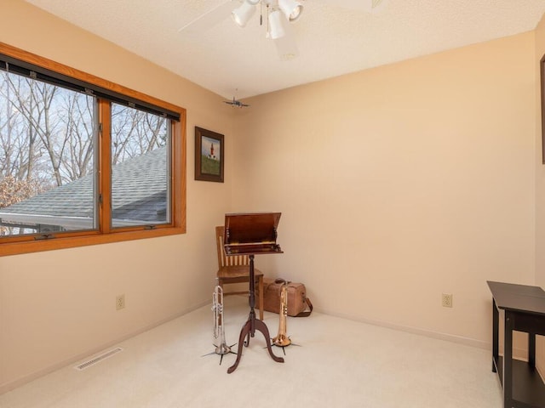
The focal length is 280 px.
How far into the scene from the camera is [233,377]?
2.01 meters

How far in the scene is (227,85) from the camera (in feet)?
10.9

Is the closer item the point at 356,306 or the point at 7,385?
the point at 7,385

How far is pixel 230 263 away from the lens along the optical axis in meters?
3.36

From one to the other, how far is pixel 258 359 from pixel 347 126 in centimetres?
241

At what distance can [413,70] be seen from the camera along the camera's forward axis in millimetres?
2713

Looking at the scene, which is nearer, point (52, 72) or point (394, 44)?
point (52, 72)

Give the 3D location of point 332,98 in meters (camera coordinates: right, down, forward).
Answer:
(0.67, -1.18, 3.15)

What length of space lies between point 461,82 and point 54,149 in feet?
11.3

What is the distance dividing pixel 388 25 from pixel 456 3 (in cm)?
43

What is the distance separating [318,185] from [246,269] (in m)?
1.25

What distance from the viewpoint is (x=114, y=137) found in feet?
8.54

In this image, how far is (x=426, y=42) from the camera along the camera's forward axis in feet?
7.90

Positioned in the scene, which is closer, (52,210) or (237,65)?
(52,210)

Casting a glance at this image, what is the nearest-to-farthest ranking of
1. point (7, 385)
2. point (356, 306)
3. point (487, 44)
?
point (7, 385) → point (487, 44) → point (356, 306)

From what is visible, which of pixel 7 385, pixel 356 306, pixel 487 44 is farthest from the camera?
pixel 356 306

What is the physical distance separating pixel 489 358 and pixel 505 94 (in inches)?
84.7

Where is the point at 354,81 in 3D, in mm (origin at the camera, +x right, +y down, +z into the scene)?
(873, -1308, 3018)

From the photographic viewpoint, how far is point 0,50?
182cm

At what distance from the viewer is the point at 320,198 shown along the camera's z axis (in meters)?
3.22

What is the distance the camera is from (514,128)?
7.55 ft

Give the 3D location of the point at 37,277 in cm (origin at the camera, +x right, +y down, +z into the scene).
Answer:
(-166, 52, 201)

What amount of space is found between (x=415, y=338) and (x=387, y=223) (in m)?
1.09
